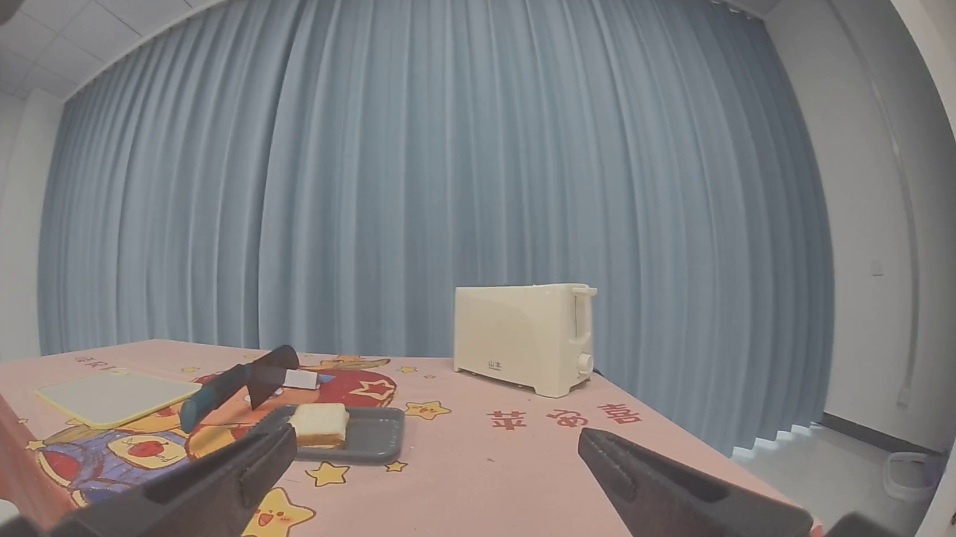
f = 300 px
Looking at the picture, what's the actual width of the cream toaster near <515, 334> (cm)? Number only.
14.5
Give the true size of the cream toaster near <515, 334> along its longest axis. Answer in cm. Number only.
23.0
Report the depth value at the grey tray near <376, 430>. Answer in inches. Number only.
11.8
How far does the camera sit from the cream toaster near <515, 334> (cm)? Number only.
43.6
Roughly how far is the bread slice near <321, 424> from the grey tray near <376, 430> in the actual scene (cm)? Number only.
6.2
